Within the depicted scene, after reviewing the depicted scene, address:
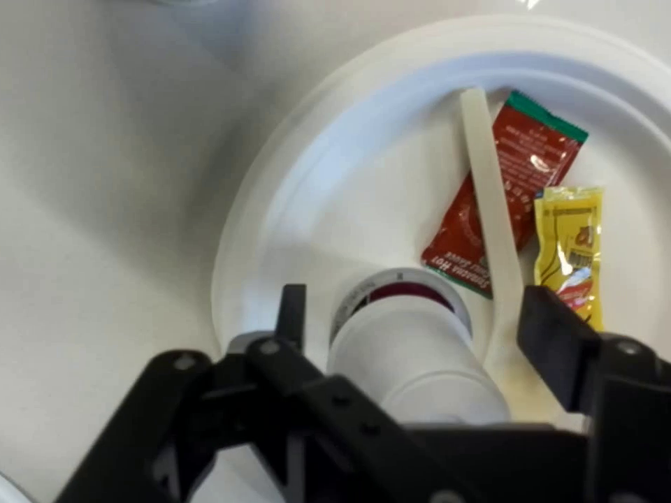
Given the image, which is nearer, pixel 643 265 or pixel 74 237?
pixel 74 237

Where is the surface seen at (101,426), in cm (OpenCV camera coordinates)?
(-9.9, 7.4, 21.4)

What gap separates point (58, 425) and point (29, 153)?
0.112m

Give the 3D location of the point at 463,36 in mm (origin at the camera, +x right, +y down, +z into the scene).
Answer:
(46, -79, 189)

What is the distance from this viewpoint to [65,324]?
205 mm

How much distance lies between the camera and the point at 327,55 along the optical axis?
0.201 meters

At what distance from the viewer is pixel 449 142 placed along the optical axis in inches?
8.25

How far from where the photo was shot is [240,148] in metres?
0.203

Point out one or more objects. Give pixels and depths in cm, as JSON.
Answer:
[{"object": "pale wooden stick", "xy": [488, 181], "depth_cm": 20.6}, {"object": "red sauce packet", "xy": [467, 230], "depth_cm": 21.1}, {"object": "yellow packet", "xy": [569, 252], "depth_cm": 21.1}]

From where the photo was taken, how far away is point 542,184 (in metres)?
0.209

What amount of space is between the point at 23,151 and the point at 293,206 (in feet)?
0.348

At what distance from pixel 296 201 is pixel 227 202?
1.18 inches

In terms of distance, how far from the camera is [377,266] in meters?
0.214

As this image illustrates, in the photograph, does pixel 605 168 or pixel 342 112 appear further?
pixel 605 168

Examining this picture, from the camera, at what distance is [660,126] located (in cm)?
20.4

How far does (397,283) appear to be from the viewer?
16.7 cm

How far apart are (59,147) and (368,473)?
0.589 ft
